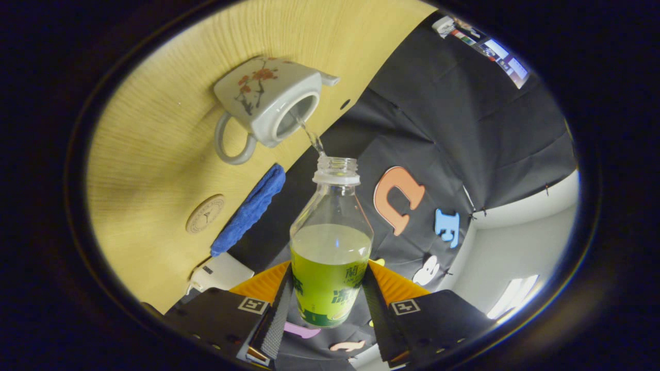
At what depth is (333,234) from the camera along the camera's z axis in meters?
0.095

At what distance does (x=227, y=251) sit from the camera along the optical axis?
0.495 metres

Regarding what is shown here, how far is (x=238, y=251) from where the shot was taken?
50.8 centimetres

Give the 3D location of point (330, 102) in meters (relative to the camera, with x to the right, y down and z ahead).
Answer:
(-0.003, -0.262, 0.384)

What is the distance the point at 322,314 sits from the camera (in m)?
0.104

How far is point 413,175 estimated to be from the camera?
0.794 metres

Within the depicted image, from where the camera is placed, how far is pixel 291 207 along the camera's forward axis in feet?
1.920

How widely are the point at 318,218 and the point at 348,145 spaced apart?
63.2cm

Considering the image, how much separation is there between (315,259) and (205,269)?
46.4 centimetres

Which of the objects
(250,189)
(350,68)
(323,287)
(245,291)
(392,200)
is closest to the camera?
(245,291)

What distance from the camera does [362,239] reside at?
9.9 cm

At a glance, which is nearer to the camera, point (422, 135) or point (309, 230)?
point (309, 230)

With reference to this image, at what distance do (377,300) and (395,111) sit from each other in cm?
97.1

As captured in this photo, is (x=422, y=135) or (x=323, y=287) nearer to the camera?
(x=323, y=287)

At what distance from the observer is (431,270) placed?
81.3 cm

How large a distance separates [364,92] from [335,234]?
910 mm

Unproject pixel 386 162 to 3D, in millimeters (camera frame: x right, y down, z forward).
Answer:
(265, -147, 743)

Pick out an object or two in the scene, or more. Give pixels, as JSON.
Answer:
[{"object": "water bottle", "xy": [330, 248]}, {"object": "round wooden coaster", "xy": [204, 214]}, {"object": "folded blue cloth", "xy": [250, 209]}]
